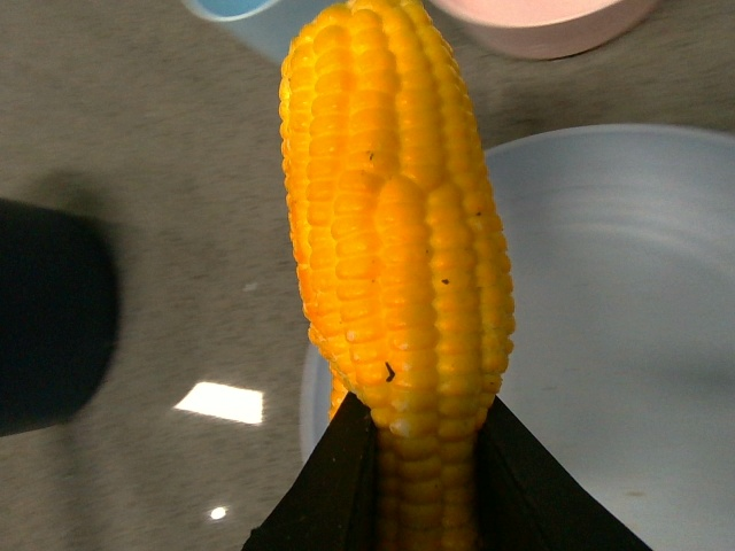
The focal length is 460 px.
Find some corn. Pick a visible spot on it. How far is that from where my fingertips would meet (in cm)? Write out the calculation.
Where the fingertips would meet: at (403, 383), depth ≈ 10.0 cm
Corn: at (404, 266), depth ≈ 7.8 cm
Forward = object depth − fingertip depth = 7.8 − 10.0 = -2.2 cm
Right of the fingertips ≈ -0.2 cm
Down from the fingertips ≈ -2.5 cm
Straight-line distance = √(forward² + right² + down²) = √((-2.2)² + (-0.2)² + (-2.5)²) = 3.3 cm
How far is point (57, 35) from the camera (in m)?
0.360
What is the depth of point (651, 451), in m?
0.167
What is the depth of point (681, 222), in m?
0.164
